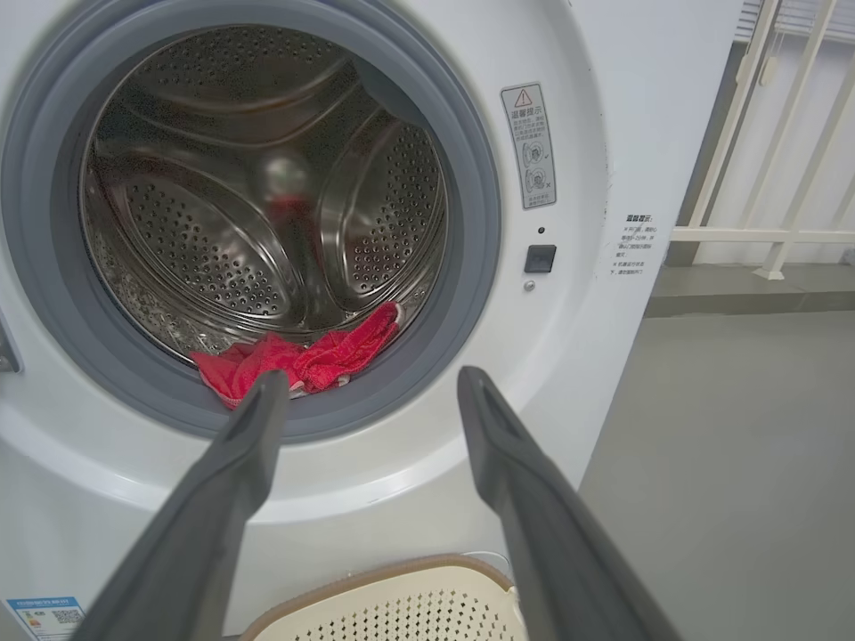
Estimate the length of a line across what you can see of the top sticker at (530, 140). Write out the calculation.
Actual size ≈ 8.2 cm
Opposite edges: (520, 85), (543, 205)
Size in pixels = sqrt((543 - 520)^2 + (205 - 85)^2) = 122 px
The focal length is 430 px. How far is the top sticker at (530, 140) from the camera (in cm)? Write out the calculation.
Distance from the camera = focal length * actual size / size in pixels = 430 * 8.2 / 122 = 28.9 cm
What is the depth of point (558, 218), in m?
0.324
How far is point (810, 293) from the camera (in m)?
1.407
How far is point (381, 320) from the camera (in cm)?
43.8
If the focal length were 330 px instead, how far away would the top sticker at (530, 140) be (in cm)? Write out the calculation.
Distance from the camera = focal length * actual size / size in pixels = 330 * 8.2 / 122 = 22.2 cm
